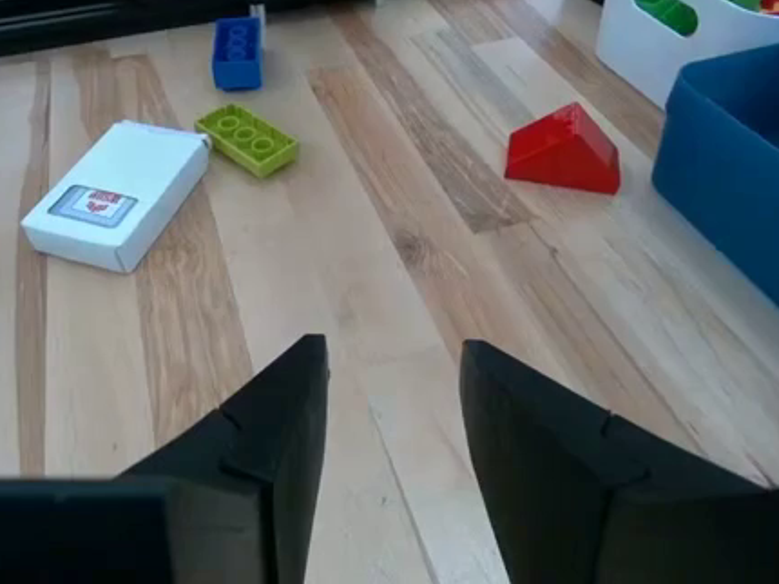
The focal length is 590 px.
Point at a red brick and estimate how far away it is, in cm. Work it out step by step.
Pixel: (562, 147)
Opposite edges: (509, 137), (617, 151)
Span in the image = sqrt((617 - 509)^2 + (151 - 137)^2) = 109 px
Physical span ≈ 6.1 cm
Distance = focal length * physical span / span in the image = 590 * 6.1 / 109 = 33.0 cm
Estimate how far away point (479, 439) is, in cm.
9.3
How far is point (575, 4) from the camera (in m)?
0.502
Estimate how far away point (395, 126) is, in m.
0.387
